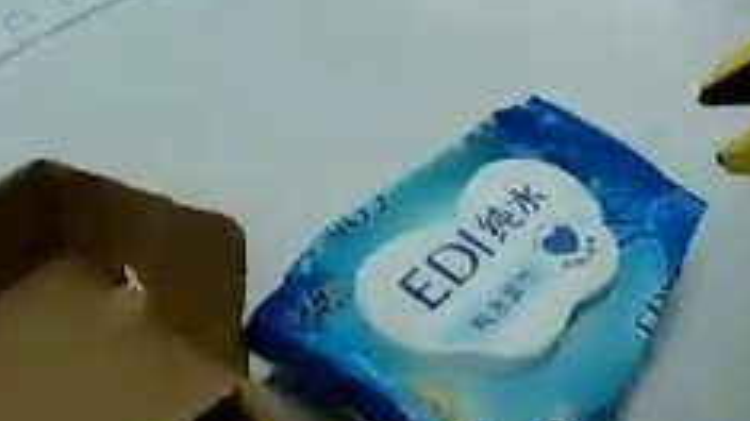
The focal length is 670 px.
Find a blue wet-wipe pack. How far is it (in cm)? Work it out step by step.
Location: (480, 307)
Endpoints: (381, 196), (623, 393)
Apparent span = √((623 − 381)² + (393 − 196)²) = 312 px
Real span ≈ 11.8 cm
Depth = focal length × real span / apparent span = 670 × 11.8 / 312 = 25.3 cm
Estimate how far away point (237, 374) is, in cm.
15.5
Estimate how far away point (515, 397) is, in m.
0.221
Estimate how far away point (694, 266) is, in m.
0.324
